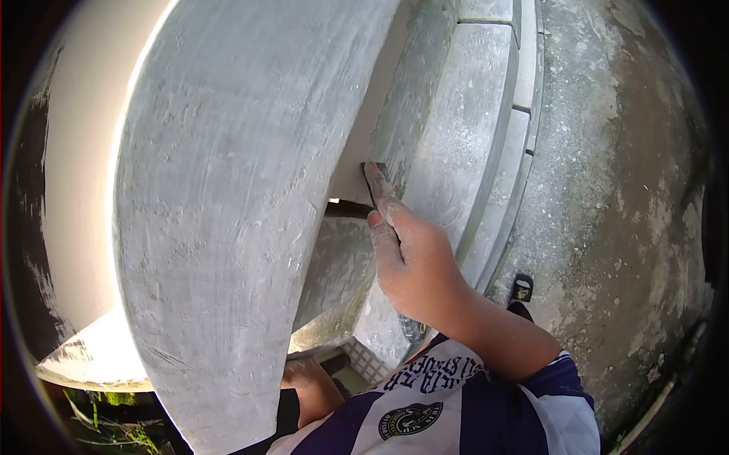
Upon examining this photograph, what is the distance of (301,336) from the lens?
0.804 ft

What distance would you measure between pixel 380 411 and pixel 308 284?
17.7 centimetres

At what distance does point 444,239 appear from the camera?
0.635 ft

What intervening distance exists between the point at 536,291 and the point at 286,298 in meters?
1.309

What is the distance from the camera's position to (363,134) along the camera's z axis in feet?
0.693

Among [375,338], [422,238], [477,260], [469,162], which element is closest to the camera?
[422,238]

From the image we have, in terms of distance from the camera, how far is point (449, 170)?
10.15 inches

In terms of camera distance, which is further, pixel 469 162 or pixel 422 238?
pixel 469 162

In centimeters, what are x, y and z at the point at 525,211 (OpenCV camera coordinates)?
(83.9, -9.2, 100.3)

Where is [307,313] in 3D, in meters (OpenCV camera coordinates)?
(-0.063, 0.094, 0.241)

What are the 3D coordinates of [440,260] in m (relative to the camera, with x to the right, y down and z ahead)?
(0.061, 0.026, 0.183)

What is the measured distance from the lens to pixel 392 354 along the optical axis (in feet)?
0.955

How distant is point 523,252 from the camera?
1.010 meters

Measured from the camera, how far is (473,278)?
48.3 centimetres

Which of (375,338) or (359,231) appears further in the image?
(375,338)

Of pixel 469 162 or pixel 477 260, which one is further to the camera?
pixel 477 260

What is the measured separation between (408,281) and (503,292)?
3.945 ft

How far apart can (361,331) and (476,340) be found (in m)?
0.182

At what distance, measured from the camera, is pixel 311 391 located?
0.262 metres

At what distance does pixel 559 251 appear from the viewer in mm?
881

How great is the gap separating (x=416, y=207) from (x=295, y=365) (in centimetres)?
25.1

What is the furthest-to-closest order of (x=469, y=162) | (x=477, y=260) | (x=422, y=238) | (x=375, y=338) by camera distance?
(x=477, y=260) > (x=375, y=338) > (x=469, y=162) > (x=422, y=238)

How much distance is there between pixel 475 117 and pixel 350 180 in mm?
171
